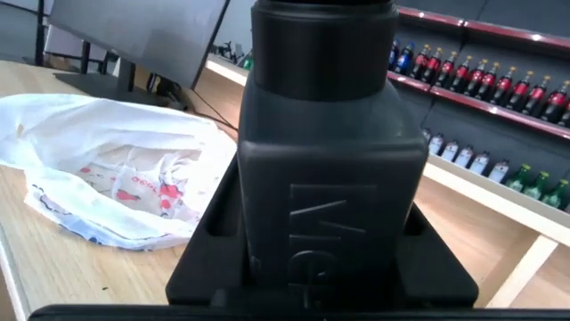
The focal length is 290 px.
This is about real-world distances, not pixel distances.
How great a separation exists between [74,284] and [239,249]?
0.280 m

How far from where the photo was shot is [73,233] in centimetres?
31.5

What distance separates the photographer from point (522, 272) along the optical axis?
0.360 meters

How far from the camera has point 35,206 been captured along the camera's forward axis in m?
0.317

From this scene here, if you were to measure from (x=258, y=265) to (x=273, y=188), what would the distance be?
0.023 meters

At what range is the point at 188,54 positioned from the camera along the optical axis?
69.9cm

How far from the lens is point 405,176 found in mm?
57

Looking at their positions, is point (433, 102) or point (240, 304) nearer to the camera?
point (240, 304)

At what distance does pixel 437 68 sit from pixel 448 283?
6.739 ft

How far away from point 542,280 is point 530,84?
5.292 ft

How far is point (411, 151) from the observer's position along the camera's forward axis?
55 millimetres

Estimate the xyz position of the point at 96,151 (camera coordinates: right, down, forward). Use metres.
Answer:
(-0.304, -0.018, 0.469)

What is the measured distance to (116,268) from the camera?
0.972 feet

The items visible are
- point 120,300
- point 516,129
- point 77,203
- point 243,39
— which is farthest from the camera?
point 243,39

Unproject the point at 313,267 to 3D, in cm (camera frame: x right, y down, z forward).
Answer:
(0.7, 2.6, 7.1)

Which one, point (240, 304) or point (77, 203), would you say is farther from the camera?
point (77, 203)

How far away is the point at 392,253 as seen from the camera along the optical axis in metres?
0.070

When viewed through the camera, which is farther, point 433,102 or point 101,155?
point 433,102

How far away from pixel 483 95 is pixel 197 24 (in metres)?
1.649

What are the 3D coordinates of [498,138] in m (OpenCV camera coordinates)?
(1.239, -0.136, 1.681)

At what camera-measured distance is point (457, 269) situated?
0.072 m

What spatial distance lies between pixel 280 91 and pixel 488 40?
2.101 m

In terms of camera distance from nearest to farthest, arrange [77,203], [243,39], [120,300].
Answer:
[120,300] → [77,203] → [243,39]
